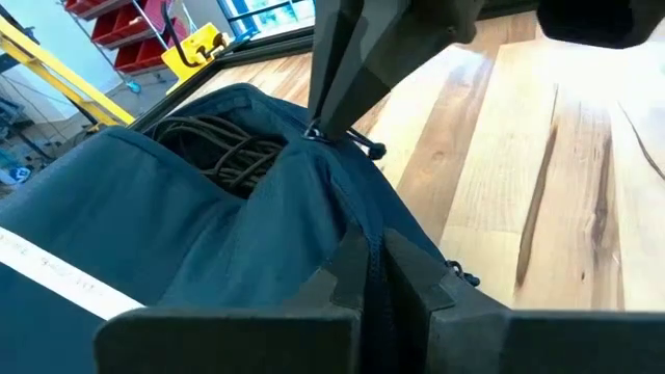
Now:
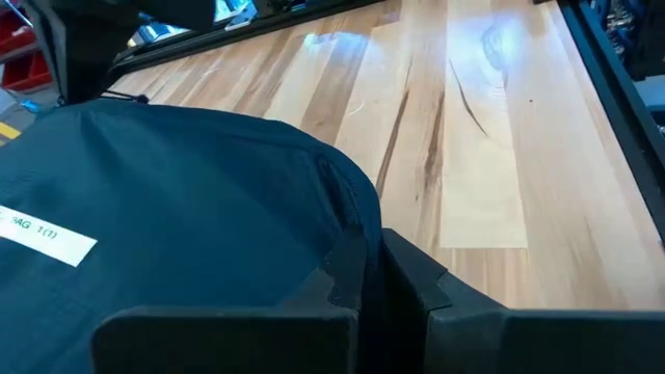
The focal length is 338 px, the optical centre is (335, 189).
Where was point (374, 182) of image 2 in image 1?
[516, 240]
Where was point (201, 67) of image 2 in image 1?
[298, 69]
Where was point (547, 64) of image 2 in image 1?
out of view
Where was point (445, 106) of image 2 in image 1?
[614, 154]
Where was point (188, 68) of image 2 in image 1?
[286, 69]
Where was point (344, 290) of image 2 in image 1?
on the gripper
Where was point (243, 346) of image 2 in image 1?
on the gripper
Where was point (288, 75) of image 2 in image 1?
[398, 89]
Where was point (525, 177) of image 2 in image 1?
out of view
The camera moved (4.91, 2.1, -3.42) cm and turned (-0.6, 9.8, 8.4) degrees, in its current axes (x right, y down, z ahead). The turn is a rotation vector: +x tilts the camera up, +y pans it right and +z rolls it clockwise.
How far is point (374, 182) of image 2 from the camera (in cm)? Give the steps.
In image 1: (516, 240)
Lens distortion: small
With the camera's turn undone = (516, 240) rotated by (0.6, -9.8, -8.4) degrees = (452, 212)
Shift in x = 452 - 374 = 78 px
Pixels from centre = 452 - 335 = 117 px
Depth = (focal length × move right - pixels from centre × move ahead) / shift = (338 × 4.91 - 117 × (-3.42)) / 78 = (1659.58 - (-400.14)) / 78 = 2059.72 / 78 = 26.4 cm
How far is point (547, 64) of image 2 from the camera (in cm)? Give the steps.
In image 1: out of view, so can't triangulate
Depth ≈ 29.0 cm
